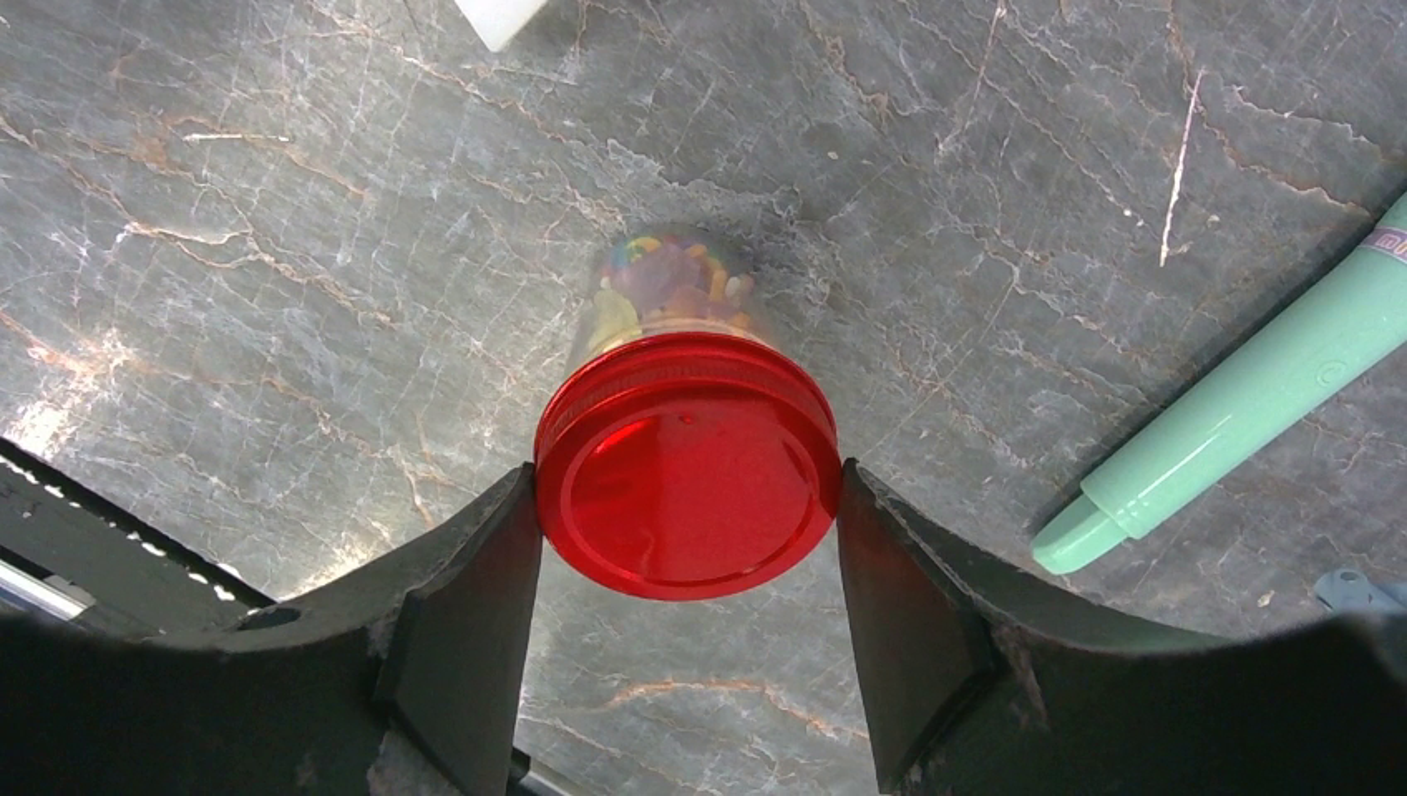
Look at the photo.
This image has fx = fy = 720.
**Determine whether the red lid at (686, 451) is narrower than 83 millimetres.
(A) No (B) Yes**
B

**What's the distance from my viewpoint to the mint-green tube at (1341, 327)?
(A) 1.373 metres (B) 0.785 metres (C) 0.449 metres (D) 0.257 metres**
D

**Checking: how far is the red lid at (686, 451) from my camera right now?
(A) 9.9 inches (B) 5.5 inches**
B

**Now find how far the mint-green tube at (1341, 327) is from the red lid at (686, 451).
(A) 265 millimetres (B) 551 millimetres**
A

